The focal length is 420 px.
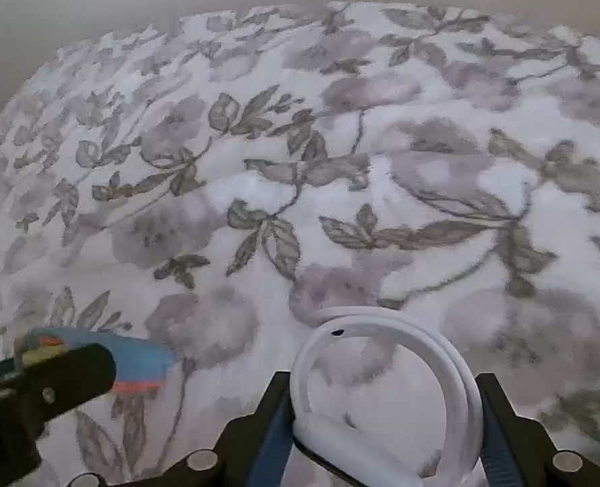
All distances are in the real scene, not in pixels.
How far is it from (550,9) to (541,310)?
12.21 inches

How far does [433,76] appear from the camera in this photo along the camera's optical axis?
0.861ft

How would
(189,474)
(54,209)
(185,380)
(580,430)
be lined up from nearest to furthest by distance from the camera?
(189,474), (580,430), (185,380), (54,209)

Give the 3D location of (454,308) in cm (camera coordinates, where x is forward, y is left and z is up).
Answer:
(17.3, -6.8, -2.9)

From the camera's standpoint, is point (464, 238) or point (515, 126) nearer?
point (464, 238)

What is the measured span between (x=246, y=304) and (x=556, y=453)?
0.532 feet

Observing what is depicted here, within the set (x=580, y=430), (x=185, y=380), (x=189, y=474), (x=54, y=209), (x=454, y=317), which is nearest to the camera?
(x=189, y=474)

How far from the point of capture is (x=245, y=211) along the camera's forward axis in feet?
0.779

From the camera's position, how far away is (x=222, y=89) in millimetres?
324

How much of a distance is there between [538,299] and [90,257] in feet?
0.863

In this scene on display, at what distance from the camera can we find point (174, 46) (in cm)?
41.3

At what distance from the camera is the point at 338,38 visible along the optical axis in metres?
0.322

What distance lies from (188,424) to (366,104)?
0.217 meters

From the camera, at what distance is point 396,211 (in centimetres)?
20.7

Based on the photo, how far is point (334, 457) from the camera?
0.308ft

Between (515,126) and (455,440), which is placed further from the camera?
(515,126)

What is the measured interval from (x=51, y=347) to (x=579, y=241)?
0.235 meters

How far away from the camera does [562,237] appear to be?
0.562ft

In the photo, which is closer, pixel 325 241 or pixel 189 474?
pixel 189 474

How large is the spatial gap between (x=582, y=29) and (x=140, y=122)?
39.2 cm

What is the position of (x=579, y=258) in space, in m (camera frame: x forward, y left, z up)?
(0.163, -0.130, -0.005)

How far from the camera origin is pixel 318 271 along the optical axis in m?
0.204

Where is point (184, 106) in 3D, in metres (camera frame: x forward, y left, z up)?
(0.329, 0.101, 0.115)
